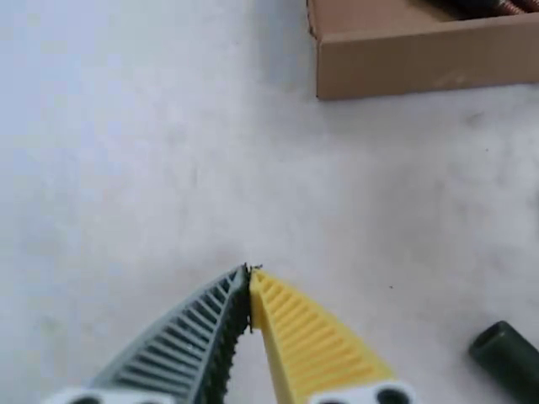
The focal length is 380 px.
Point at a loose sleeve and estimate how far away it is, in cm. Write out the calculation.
Pixel: (509, 358)
Edge pixels: (496, 381), (532, 345)
Apparent size = √((532 - 496)² + (381 - 345)²) = 51 px
Real size ≈ 1.8 cm
Depth = focal length × real size / apparent size = 380 × 1.8 / 51 = 13.4 cm
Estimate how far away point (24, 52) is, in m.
0.227
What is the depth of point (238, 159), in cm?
18.6
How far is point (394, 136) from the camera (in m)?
0.182
